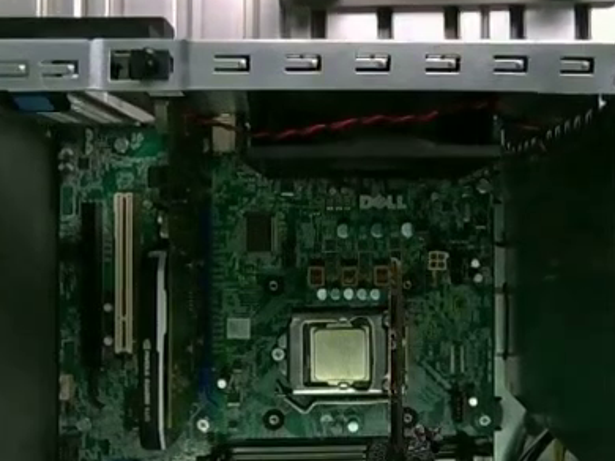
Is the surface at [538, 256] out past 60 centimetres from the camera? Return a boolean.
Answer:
False
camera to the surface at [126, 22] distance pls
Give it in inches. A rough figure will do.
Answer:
9 inches
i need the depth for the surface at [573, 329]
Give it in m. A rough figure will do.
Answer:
0.25 metres
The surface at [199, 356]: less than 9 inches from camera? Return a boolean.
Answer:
False
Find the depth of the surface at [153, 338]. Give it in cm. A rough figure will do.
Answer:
29 centimetres
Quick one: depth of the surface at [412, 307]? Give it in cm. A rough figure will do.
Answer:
35 centimetres
